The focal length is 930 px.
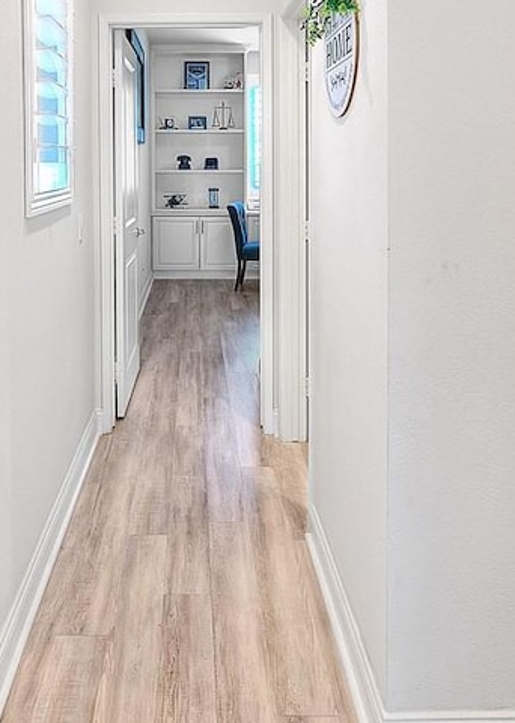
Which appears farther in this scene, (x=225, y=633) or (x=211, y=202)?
(x=211, y=202)

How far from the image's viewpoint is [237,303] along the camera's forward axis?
873 centimetres

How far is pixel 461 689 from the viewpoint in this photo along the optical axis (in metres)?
2.07

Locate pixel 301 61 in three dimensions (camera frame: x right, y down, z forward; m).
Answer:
(0.21, -1.39, 4.23)

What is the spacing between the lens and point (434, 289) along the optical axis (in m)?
1.95

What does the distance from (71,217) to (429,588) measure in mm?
2255

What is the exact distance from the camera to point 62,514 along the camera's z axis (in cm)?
344

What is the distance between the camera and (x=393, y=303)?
1.95m

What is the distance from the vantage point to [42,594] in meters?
2.96

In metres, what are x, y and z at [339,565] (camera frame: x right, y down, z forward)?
(0.23, 0.57, 2.71)

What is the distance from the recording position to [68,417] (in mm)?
3638

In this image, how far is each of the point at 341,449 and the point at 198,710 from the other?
2.55 ft

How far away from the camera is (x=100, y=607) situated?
9.48 feet

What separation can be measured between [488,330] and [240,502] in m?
2.01

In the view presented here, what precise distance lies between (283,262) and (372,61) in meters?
2.38

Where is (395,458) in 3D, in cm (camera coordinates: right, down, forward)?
(29, 20, 200)

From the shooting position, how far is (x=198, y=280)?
10.2 meters

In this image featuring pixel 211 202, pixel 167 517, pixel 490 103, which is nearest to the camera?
pixel 490 103

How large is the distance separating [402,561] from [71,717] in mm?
902

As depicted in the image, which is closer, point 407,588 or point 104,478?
point 407,588

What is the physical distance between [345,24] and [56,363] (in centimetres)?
163

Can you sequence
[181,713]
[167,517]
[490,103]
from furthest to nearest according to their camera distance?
1. [167,517]
2. [181,713]
3. [490,103]

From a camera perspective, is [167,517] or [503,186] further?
[167,517]
